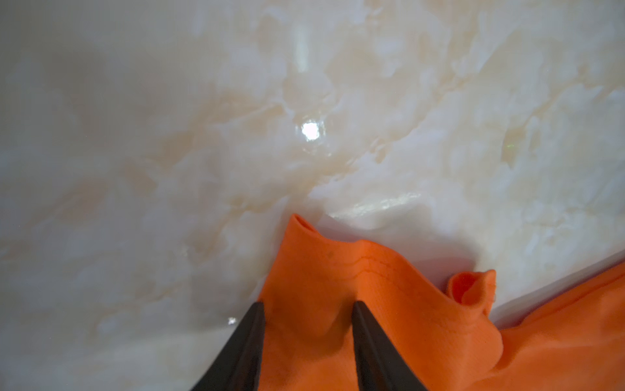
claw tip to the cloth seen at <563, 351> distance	0.183 metres
